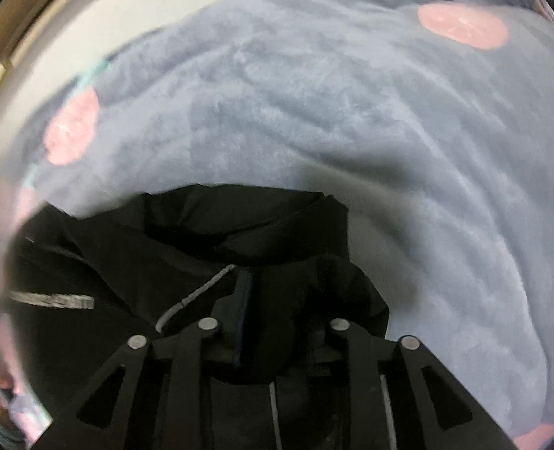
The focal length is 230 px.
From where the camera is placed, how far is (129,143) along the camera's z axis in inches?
10.83

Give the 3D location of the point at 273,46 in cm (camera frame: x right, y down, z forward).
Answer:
(-0.3, -25.2, 25.9)

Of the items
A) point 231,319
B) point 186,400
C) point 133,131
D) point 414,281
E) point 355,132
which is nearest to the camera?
point 186,400

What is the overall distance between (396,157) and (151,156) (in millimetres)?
271

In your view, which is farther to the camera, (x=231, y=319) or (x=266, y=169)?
(x=266, y=169)

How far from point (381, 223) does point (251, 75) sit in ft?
0.779

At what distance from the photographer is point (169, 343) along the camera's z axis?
7.2cm

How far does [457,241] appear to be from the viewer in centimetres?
15.0

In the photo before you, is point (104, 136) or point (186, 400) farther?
point (104, 136)

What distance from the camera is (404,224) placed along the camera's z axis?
164 millimetres

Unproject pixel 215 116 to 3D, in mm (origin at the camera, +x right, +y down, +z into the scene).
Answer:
(-70, -126, 243)

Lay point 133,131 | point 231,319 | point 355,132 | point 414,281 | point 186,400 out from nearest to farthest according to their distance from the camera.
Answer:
point 186,400, point 231,319, point 414,281, point 355,132, point 133,131

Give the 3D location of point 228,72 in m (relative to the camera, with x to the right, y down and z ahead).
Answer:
(-0.067, -0.210, 0.266)

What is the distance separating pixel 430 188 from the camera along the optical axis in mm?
165

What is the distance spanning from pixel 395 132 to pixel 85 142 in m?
0.516

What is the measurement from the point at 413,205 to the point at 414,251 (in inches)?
1.48

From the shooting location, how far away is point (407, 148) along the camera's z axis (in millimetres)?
175

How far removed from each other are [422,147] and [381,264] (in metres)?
0.113

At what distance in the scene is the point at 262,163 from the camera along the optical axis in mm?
208

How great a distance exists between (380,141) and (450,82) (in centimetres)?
13.2

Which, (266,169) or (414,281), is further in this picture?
(266,169)

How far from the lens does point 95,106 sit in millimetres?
331

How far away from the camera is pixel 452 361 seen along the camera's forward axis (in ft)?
0.403
